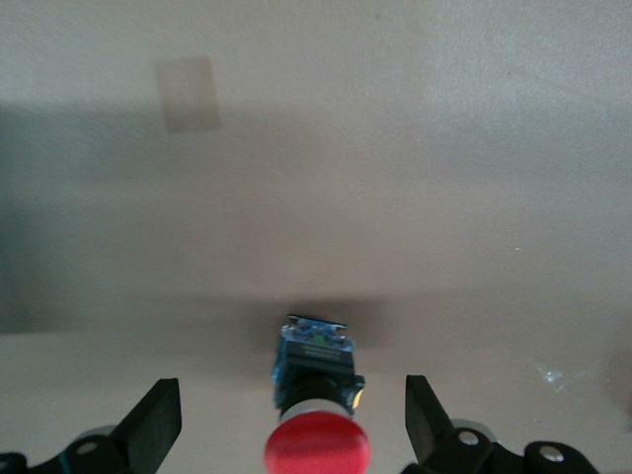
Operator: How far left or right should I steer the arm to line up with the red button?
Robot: 10 millimetres right
